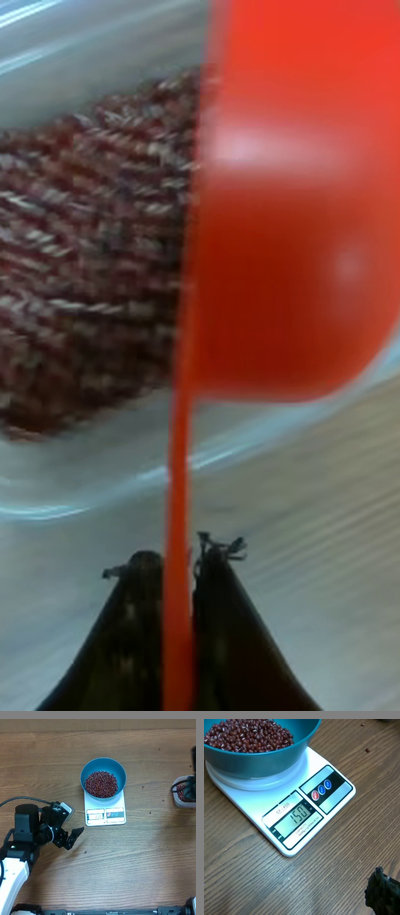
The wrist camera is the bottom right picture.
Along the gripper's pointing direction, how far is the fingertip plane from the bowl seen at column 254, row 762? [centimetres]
11.3 centimetres

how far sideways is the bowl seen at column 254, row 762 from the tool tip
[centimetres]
Left by 3.3 centimetres

